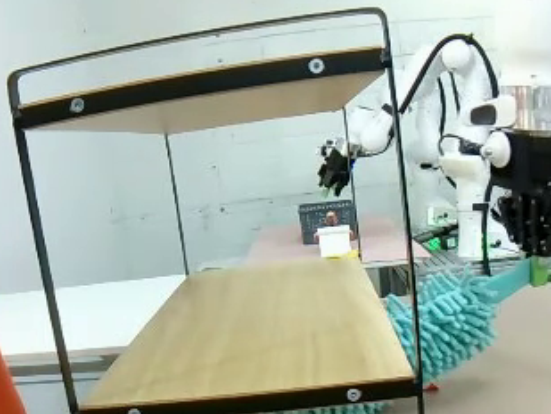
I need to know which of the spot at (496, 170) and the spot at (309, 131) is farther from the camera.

The spot at (309, 131) is the farther one.

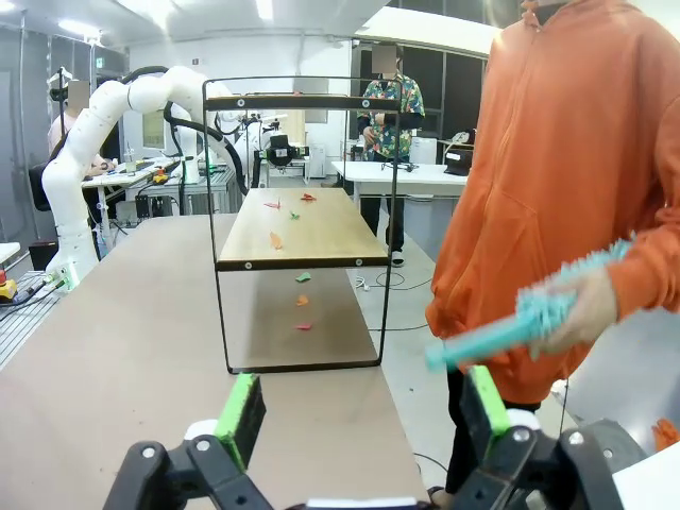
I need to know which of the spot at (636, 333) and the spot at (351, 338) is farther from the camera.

The spot at (636, 333) is the farther one.

